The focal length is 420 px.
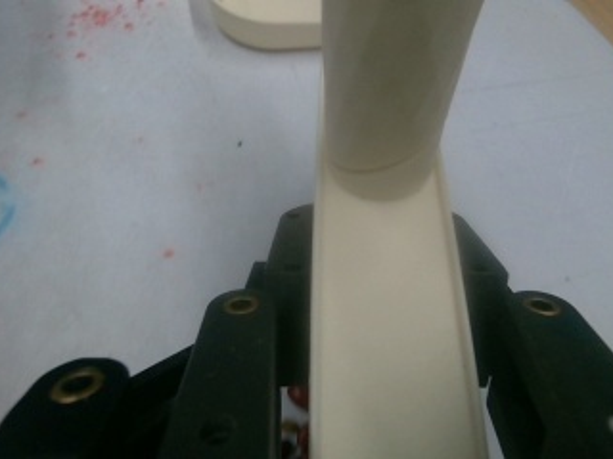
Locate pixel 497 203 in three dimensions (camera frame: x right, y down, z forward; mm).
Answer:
(93, -13, 196)

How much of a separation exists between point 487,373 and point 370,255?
1.20 inches

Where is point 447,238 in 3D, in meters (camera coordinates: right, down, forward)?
(0.029, 0.002, 0.083)

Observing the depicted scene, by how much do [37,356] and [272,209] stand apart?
3.86 inches

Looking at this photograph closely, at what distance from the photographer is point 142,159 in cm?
18.8

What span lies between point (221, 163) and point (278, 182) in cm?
2.8

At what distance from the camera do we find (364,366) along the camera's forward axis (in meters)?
0.070

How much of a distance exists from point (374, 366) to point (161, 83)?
19.2cm

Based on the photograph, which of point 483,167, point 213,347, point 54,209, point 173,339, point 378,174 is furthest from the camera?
point 483,167

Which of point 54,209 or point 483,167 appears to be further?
point 483,167

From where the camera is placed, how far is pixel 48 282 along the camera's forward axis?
157mm

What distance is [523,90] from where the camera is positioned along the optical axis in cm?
24.3

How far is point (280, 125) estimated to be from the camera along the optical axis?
20.7 centimetres

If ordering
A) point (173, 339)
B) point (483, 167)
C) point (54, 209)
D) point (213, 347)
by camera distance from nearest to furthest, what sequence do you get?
point (213, 347)
point (173, 339)
point (54, 209)
point (483, 167)

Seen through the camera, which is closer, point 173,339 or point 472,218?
point 173,339

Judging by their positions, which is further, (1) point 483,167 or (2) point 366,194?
(1) point 483,167

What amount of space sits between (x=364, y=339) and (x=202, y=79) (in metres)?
0.185

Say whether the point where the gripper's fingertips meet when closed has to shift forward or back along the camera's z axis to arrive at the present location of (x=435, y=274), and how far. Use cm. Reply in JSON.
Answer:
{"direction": "back", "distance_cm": 3.3}

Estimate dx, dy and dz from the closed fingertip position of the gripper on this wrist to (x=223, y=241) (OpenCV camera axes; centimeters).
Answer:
(-5.0, -0.1, 6.0)

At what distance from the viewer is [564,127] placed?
230mm

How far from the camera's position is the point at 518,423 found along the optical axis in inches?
2.46

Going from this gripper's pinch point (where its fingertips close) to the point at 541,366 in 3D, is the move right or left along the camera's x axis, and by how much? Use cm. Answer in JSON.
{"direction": "right", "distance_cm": 1.7}

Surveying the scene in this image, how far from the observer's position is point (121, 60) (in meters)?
0.218

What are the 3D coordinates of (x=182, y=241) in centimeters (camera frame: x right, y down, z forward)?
(-4.9, 0.5, 17.0)

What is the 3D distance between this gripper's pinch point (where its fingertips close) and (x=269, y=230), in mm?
73

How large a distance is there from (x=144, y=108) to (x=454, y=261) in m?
0.175

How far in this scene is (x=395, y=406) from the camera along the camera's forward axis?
6.6 centimetres
